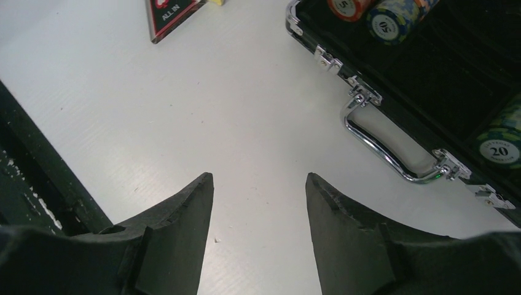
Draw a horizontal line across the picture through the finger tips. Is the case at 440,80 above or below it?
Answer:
Above.
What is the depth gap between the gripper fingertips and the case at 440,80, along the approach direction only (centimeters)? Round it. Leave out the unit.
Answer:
13
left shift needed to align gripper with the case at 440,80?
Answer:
No.
